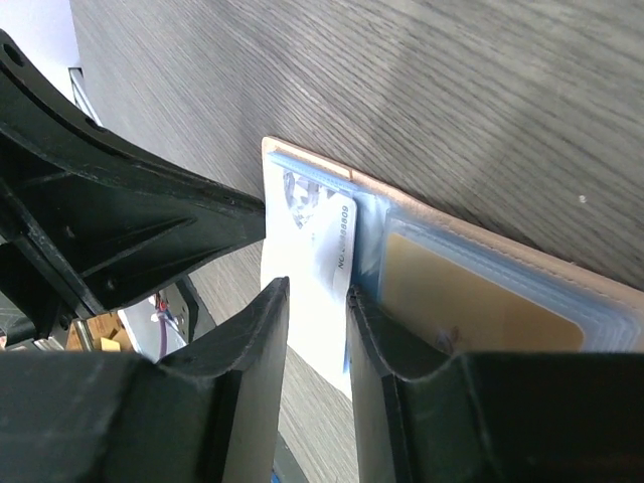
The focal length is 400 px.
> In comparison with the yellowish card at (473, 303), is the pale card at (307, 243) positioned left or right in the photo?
Left.
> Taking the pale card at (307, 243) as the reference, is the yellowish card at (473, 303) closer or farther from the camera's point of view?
Closer.
